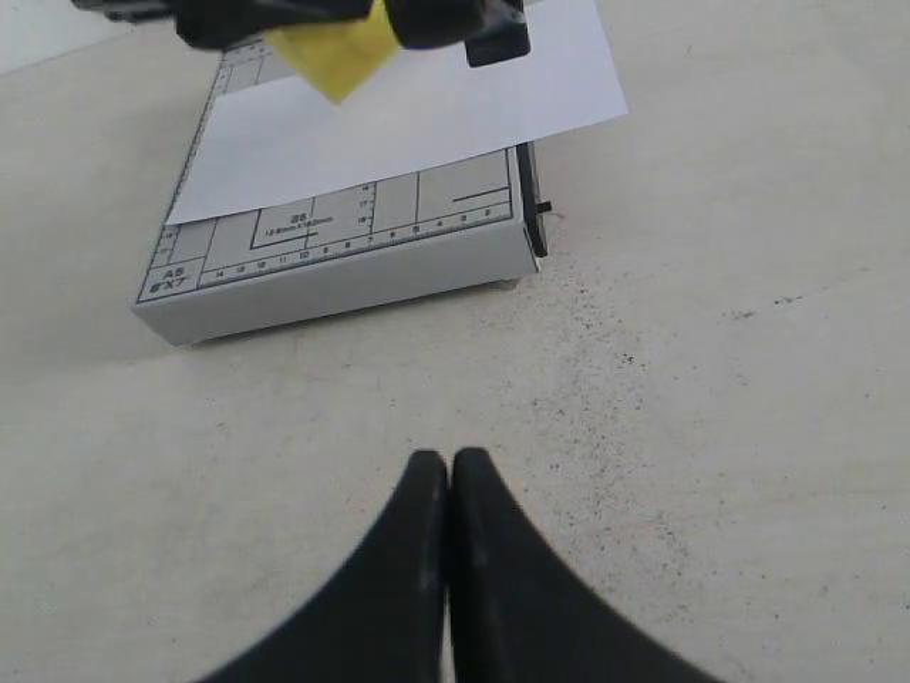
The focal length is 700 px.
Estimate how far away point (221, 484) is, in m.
0.28
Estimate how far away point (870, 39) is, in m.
0.32
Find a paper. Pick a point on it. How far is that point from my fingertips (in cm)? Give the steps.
Where the fingertips would meet: at (449, 498), depth ≈ 12.0 cm
Paper: at (279, 145), depth ≈ 35.2 cm
Ahead = object depth - fingertip depth = 35.2 - 12.0 = 23.2 cm
Right of the fingertips ≈ -8.6 cm
Down from the fingertips ≈ -11.5 cm
Total distance = √(ahead² + right² + down²) = √(23.2² + (-8.6)² + (-11.5)²) = 27.3 cm
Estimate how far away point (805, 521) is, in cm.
20.8
